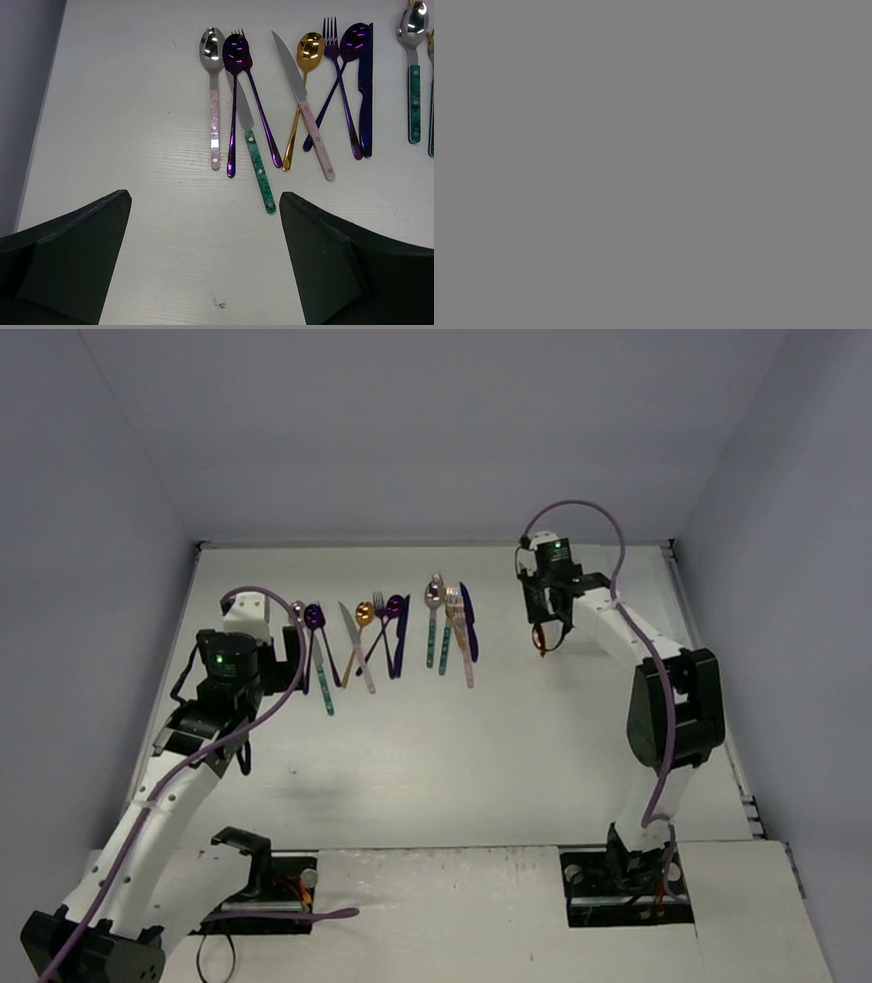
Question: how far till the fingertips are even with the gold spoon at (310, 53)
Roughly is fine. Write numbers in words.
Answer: eleven inches

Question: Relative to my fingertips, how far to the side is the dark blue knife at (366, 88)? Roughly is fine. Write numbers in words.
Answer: nine inches to the right

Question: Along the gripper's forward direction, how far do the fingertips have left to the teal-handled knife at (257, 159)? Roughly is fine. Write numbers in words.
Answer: six inches

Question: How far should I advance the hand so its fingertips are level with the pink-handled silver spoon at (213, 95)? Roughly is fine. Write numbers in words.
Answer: nine inches

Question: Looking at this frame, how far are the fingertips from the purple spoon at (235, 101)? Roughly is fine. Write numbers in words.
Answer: ten inches

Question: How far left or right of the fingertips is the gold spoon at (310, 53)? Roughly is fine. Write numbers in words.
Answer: five inches to the right

